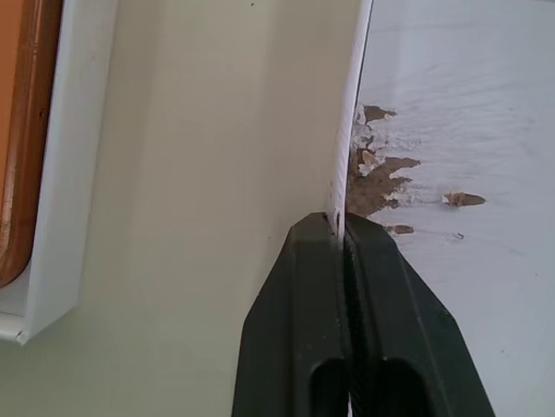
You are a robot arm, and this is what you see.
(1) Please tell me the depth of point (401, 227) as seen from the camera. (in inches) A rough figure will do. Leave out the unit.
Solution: 4
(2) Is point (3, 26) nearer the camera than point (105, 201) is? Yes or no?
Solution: Yes
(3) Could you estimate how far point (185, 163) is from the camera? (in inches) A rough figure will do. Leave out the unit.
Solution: 4
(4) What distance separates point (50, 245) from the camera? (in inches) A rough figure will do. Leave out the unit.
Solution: 4
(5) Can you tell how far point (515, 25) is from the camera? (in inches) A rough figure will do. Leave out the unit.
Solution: 4
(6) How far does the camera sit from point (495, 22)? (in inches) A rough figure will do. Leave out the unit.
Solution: 4
